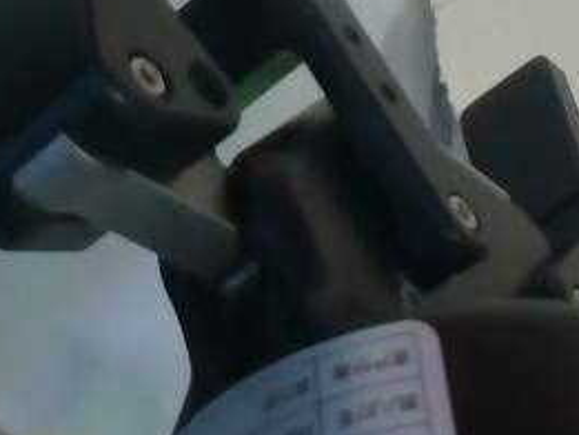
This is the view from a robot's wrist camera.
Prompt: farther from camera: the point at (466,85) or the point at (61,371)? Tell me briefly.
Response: The more distant is the point at (61,371).

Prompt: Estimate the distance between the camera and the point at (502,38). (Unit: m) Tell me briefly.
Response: I'd estimate 0.476 m.

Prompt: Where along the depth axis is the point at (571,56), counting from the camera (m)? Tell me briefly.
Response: Around 0.485 m.

